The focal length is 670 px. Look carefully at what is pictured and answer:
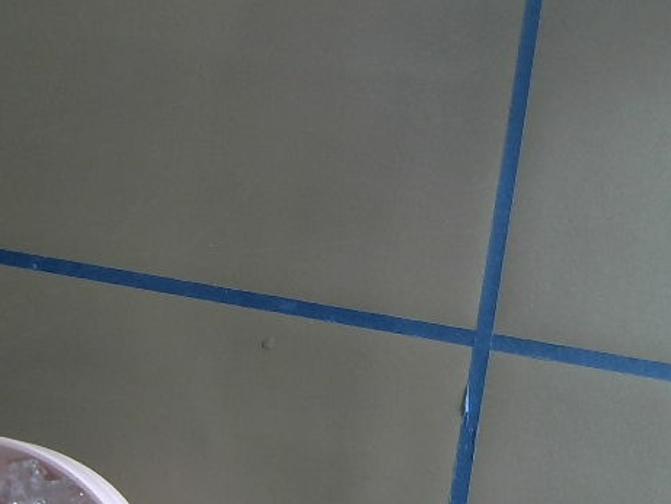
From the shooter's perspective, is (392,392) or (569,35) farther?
(569,35)

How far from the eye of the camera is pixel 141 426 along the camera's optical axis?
41.5cm

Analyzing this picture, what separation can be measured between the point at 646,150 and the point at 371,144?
6.72 inches

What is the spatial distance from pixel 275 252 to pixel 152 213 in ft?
0.28

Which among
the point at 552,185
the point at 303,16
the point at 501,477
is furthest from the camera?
the point at 303,16

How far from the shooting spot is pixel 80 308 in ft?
1.42

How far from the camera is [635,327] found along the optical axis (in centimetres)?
40.1

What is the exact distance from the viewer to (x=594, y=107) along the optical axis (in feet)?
1.40

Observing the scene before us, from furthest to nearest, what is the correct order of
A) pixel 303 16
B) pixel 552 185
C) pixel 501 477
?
pixel 303 16, pixel 552 185, pixel 501 477

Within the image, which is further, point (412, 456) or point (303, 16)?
point (303, 16)

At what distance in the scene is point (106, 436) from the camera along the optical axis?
416mm

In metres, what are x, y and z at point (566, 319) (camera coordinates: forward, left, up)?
(0.405, -0.140, -0.041)

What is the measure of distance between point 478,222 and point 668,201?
4.57 inches

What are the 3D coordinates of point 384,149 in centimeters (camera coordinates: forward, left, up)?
(43.4, -3.2, 6.6)

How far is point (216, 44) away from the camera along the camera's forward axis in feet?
1.50

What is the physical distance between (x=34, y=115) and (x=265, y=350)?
225 mm

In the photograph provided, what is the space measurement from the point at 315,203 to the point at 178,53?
0.462 ft

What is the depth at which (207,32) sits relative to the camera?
459 mm

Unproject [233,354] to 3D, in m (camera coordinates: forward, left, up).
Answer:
(0.418, 0.064, -0.064)

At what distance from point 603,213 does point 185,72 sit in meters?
0.28

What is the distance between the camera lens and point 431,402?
1.323 ft

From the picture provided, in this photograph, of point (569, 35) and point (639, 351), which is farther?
point (569, 35)

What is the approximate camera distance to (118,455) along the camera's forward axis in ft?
1.35
